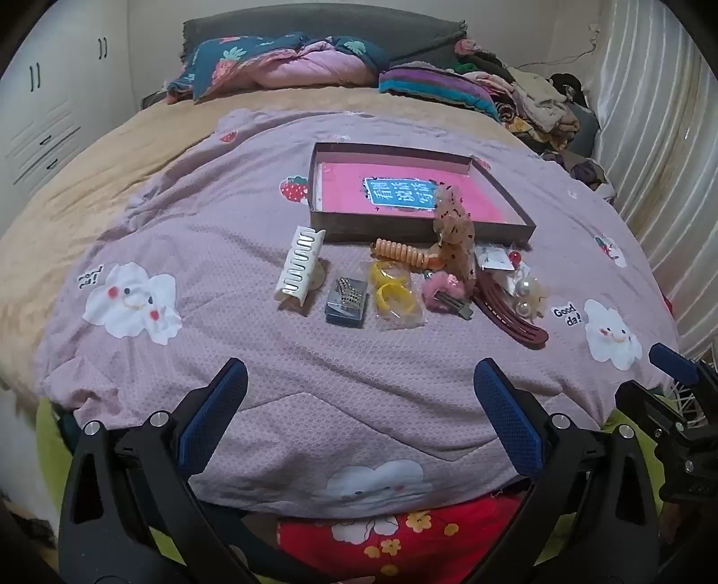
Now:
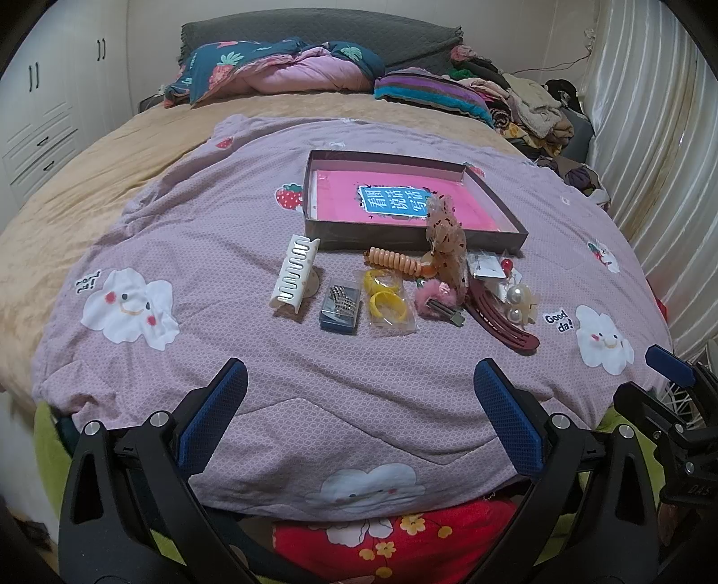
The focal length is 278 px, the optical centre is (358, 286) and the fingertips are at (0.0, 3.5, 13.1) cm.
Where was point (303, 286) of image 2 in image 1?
[308, 278]
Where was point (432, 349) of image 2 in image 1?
[441, 342]
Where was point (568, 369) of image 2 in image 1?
[577, 364]
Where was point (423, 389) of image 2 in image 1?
[432, 383]
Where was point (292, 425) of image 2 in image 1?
[297, 420]
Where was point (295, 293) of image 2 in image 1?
[300, 285]
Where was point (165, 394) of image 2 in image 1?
[167, 389]
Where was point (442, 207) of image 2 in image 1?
[450, 198]
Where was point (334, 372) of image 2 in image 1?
[340, 366]
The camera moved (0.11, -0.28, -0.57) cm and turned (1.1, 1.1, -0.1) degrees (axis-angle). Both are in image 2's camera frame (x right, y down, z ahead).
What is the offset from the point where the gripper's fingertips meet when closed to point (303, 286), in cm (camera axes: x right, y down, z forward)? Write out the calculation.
In image 1: (308, 278)
Lens distortion: small
With the camera's turn undone = (308, 278) rotated by (-1.1, -1.1, 0.1) degrees = (302, 283)
Parallax in y = 283 - 286 = -3 px, too small to triangulate
Depth ≈ 24.4 cm
Right of the camera = (x - centre x) · depth / focal length = (303 - 358) · 24.4 / 278 = -4.8 cm
Down from the camera = (y - centre y) · depth / focal length = (286 - 286) · 24.4 / 278 = 0.0 cm
From the fingertips = (right, down, depth) - fingertips = (-4.8, 0.0, 24.4) - (0.0, 3.5, 13.1) = (-4.8, -3.5, 11.3) cm
Would closing now pinch that exact spot? no
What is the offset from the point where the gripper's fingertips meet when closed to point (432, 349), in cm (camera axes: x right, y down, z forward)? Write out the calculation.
In image 1: (441, 342)
Lens distortion: small
With the camera's turn undone = (441, 342) rotated by (-1.1, -1.1, 0.1) degrees = (435, 347)
Parallax in x = 435 - 432 = 3 px, too small to triangulate
Depth ≈ 23.9 cm
Right of the camera ≈ 6.7 cm
Down from the camera ≈ 5.7 cm
From the fingertips = (right, down, depth) - fingertips = (6.7, 5.7, 23.9) - (0.0, 3.5, 13.1) = (6.7, 2.2, 10.8) cm
Would closing now pinch that exact spot? no
